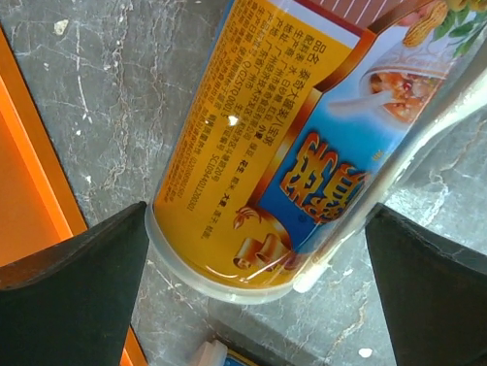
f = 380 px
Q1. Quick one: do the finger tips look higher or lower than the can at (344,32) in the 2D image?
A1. Lower

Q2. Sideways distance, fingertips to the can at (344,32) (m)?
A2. Right by 0.021 m

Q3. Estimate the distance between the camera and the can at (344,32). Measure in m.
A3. Approximately 0.086 m

